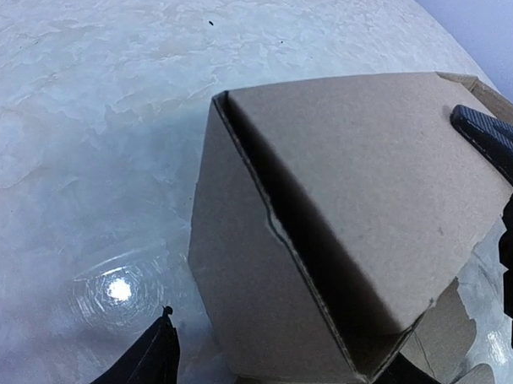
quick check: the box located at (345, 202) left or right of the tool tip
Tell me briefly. To line up with the box located at (345, 202), the gripper must shift right.
